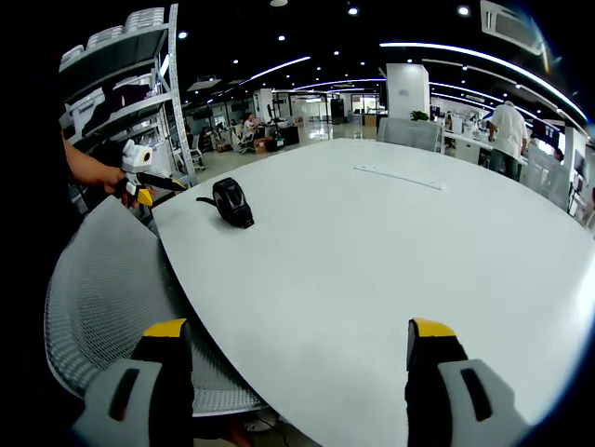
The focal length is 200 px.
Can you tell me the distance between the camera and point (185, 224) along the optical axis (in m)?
0.412

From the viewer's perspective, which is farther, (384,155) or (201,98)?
(201,98)

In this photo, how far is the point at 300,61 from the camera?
156.12 inches

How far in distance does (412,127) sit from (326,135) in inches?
158.90

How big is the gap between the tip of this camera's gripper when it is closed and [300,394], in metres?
0.083

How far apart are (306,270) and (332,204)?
195 mm

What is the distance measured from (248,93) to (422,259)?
6.938 metres

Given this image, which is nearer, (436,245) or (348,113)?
(436,245)

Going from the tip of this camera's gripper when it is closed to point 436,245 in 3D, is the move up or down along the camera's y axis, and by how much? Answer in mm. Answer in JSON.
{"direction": "up", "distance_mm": 37}

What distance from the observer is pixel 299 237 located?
1.071ft

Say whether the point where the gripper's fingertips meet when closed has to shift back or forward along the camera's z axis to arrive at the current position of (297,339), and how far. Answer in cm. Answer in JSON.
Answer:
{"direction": "forward", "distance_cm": 5.3}

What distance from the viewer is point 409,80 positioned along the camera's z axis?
324.8 cm

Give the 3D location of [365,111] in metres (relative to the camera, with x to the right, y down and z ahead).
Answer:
(1.966, -3.620, 4.961)

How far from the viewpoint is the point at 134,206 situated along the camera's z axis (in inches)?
13.05

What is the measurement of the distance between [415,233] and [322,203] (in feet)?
0.666

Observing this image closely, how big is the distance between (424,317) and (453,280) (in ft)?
0.265

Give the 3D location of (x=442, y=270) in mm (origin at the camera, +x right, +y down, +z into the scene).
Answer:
(199, 57, 222)

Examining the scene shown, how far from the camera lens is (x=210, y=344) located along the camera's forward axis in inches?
7.23

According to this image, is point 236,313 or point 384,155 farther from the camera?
point 384,155

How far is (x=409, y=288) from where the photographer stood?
211mm

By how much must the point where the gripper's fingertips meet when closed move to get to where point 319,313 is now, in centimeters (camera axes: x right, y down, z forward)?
(1.6, 3.0, 7.7)

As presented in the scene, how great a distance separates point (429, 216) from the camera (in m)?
0.337

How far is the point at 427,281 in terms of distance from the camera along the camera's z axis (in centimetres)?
21.3

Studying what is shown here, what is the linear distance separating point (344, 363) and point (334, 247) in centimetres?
17.5

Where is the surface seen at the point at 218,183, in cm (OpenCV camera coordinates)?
(-16.3, -9.2, 35.7)

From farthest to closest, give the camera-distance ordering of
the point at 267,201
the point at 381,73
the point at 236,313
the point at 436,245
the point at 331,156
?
the point at 381,73 → the point at 331,156 → the point at 267,201 → the point at 436,245 → the point at 236,313

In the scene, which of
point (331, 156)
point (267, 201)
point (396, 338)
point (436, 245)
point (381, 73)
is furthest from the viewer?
point (381, 73)
